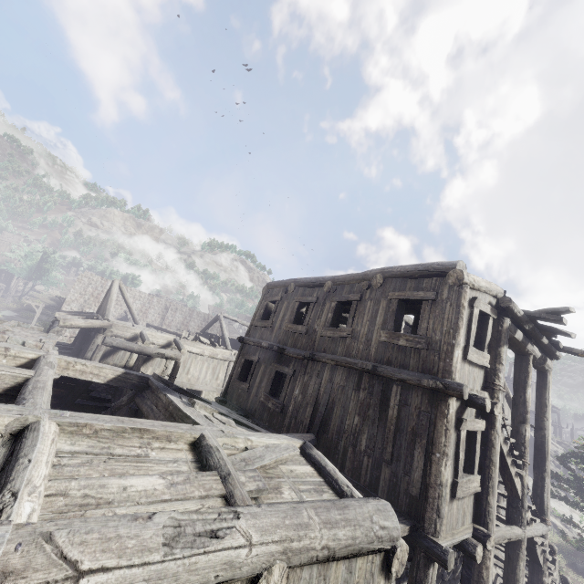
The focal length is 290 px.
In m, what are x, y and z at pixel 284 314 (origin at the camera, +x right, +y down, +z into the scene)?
(-0.32, 0.92, 12.03)

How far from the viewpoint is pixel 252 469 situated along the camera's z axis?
13.9 feet

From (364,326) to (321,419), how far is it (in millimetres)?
2890

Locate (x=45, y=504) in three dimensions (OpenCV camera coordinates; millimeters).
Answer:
(-2283, 1963, 2701)

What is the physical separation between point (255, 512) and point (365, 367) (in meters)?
5.08

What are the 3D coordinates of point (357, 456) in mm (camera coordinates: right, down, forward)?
(1580, 3988, 7070)

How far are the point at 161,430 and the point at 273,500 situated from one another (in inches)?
74.4

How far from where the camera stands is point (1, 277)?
203 feet

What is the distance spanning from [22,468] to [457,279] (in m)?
7.89

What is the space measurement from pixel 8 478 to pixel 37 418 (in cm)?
96

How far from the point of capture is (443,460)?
5.75m

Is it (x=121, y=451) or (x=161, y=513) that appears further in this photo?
(x=121, y=451)

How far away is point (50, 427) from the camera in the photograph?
347 centimetres

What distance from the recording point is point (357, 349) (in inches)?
330

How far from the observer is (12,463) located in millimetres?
2889

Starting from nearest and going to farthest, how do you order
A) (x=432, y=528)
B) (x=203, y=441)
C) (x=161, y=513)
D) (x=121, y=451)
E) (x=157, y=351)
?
1. (x=161, y=513)
2. (x=121, y=451)
3. (x=203, y=441)
4. (x=432, y=528)
5. (x=157, y=351)

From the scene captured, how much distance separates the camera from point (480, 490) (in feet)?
21.9

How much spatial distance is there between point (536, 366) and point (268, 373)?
9.08 m

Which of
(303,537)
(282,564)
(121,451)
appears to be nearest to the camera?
(282,564)

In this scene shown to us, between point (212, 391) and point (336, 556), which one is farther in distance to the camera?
point (212, 391)

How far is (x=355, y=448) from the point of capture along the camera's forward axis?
7188 millimetres

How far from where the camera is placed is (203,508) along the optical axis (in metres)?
3.29
